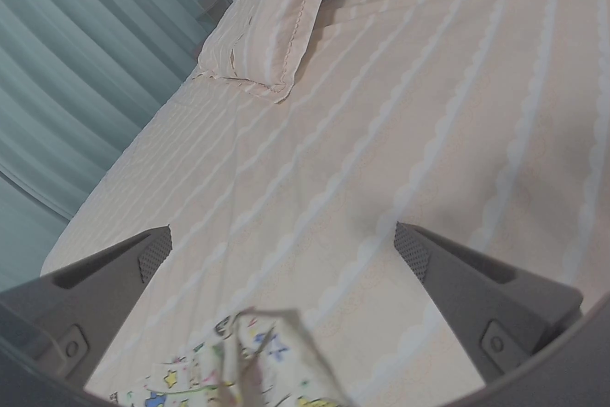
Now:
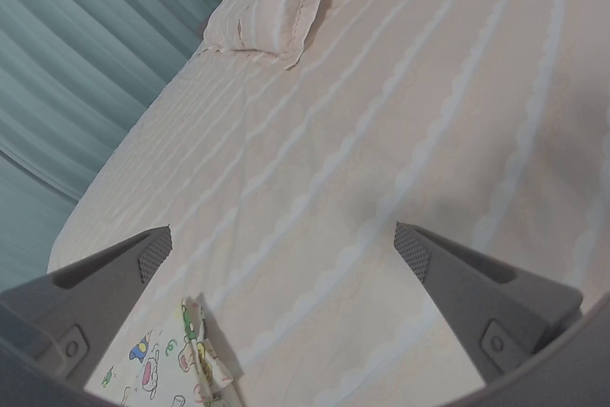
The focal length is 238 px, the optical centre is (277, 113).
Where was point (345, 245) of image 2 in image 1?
[327, 286]
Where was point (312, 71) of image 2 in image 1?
[301, 106]
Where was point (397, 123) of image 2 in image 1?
[381, 165]
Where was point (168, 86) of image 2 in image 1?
[162, 109]
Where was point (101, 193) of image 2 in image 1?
[94, 215]
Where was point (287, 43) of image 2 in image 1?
[278, 76]
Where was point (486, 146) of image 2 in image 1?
[467, 191]
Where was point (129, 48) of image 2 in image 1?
[124, 69]
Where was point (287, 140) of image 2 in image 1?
[275, 177]
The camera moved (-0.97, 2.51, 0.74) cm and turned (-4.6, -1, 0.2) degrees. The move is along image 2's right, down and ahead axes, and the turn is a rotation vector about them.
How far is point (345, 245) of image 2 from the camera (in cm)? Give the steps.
In image 1: (327, 286)
Lens distortion: too large to triangulate
Depth by eye ≈ 18.7 cm
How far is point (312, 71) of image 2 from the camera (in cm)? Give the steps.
In image 1: (301, 106)
Lens distortion: small
With the camera's turn undone = (301, 106) rotated by (4.6, 1, -0.2) degrees = (305, 87)
Disparity in y = 87 - 71 = 16 px
Pixels from centre = 87 - 113 = -26 px
Depth = (focal length · move down - pixels from centre · move ahead) / disparity = (238 · 2.51 - (-26) · 0.74) / 16 = (597.38 - (-19.24)) / 16 = 616.62 / 16 = 38.5 cm
